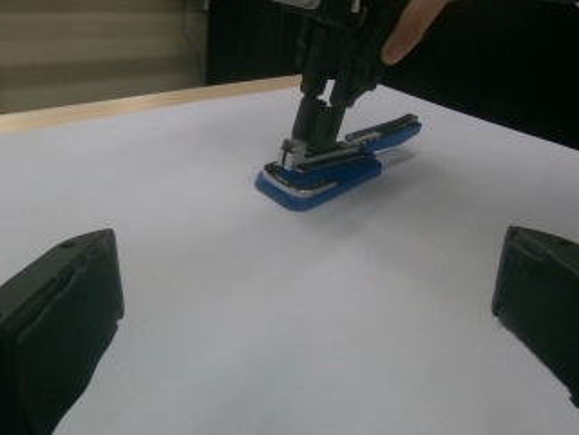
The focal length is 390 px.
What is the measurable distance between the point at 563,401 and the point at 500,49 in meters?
0.848

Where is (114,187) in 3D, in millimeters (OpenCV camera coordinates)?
(-138, -24, 302)

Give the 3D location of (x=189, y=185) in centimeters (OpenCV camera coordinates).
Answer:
(-8.4, -2.6, 32.3)

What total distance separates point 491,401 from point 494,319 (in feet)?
0.209

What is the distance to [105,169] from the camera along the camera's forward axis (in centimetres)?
32.3

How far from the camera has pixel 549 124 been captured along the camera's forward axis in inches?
33.07

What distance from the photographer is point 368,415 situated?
0.601 ft

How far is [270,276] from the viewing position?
0.819 feet

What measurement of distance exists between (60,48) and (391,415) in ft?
5.580

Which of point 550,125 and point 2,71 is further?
point 2,71

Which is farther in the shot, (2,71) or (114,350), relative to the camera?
(2,71)

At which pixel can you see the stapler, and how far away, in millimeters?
[328,171], 346 millimeters

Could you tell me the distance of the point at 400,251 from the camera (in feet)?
0.971

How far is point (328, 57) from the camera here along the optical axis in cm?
30.5

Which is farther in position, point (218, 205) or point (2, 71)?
point (2, 71)

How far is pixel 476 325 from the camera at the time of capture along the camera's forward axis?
245 mm

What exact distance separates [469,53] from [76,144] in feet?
2.847

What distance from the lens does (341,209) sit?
0.332 meters
